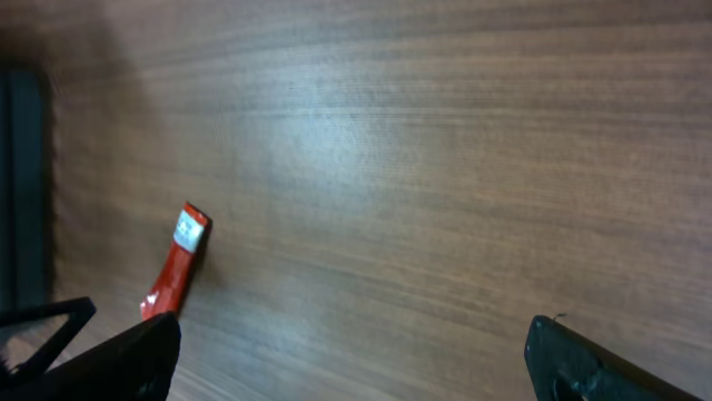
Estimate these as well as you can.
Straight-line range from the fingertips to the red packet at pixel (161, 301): 28.3 cm.
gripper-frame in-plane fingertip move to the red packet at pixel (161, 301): 16.9 cm left, then 14.1 cm down.
